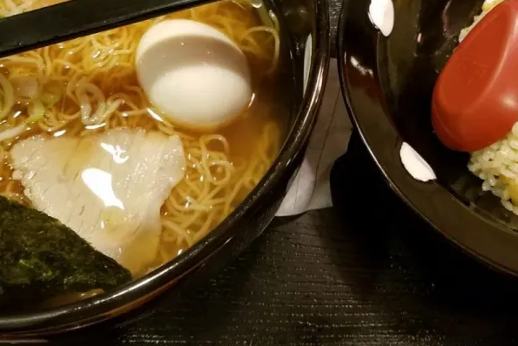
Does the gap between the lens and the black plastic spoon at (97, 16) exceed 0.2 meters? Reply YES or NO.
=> YES
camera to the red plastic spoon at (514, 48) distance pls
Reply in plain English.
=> That's 0.42 meters.
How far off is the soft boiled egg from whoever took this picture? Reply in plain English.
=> About 0.40 meters from the camera.
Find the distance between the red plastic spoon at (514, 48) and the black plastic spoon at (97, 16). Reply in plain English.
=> That's roughly 0.20 meters.
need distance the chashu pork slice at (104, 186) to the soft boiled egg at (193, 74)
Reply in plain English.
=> 0.06 meters
